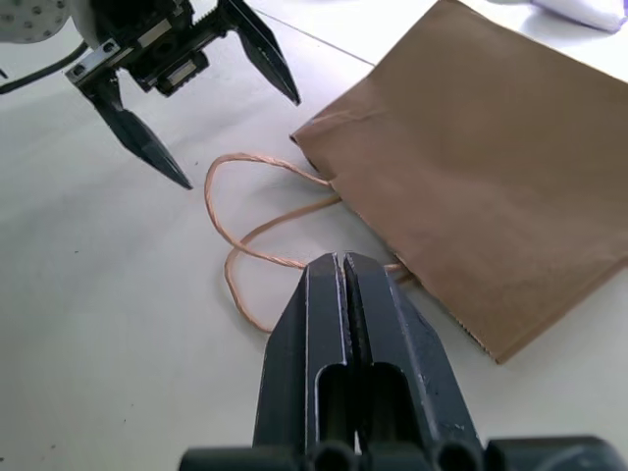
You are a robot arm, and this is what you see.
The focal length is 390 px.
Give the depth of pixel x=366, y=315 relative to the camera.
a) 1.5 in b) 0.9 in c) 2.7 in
c
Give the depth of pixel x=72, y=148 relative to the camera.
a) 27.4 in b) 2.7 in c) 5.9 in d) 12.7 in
d
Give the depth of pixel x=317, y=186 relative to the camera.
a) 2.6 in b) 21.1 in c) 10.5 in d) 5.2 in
c
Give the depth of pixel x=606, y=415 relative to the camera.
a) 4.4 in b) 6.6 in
b
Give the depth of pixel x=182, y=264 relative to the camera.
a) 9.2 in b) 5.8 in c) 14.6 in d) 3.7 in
a
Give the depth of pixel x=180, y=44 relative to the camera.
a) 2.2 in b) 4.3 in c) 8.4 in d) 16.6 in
c
